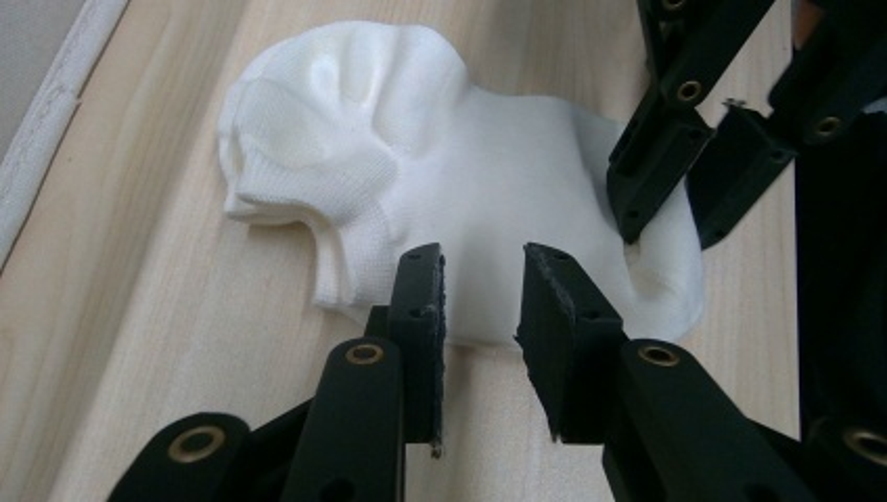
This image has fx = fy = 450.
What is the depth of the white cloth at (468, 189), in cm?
13.6
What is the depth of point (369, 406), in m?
0.06
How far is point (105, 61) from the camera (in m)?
0.15
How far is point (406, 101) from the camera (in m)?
0.14
